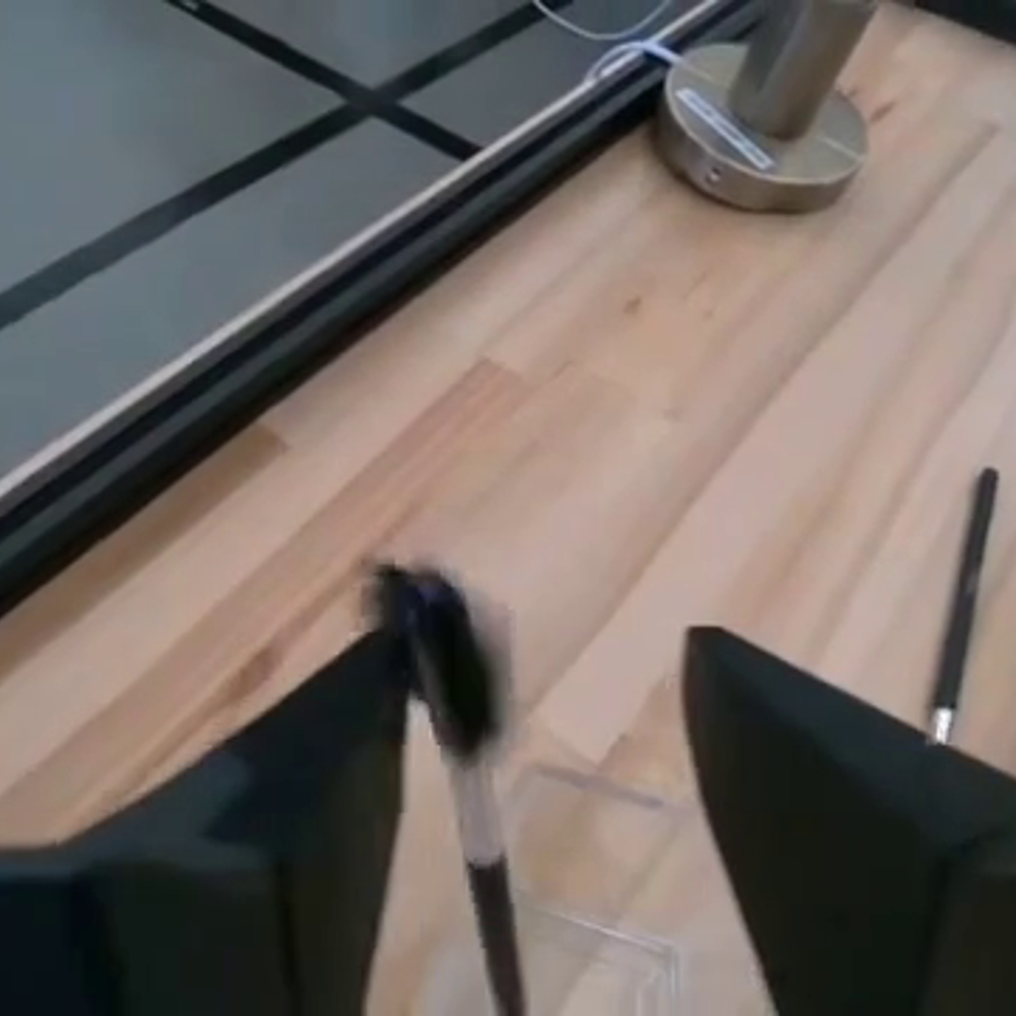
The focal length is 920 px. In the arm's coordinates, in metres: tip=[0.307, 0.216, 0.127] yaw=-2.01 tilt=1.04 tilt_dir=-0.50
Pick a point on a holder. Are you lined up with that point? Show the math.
Holder: pixel (602, 850)
Going straight down, the gripper lands at: (466, 959)
Error right in the image ~ 0.034 m
Error up in the image ~ 0.026 m
Image right, in the arm's axes = (cos(yaw), sin(yaw)) = (cos(-2.01), sin(-2.01)) = (-0.425, -0.905)
Image up, in the arm's axes = (-sin(yaw), cos(yaw)) = (0.905, -0.425)
Move = error right * image right + error up * image up = 0.034 * (-0.425, -0.905) + 0.026 * (0.905, -0.425) = (0.009, -0.042) m
Target = tip + move = (0.307, 0.216) + (0.009, -0.042) = (0.316, 0.174) m
Distance to move = sqrt(0.009**2 + (-0.042)**2) = 0.043 m
Lined up (within 0.02 m)? 0.043 >= 0.02, so no
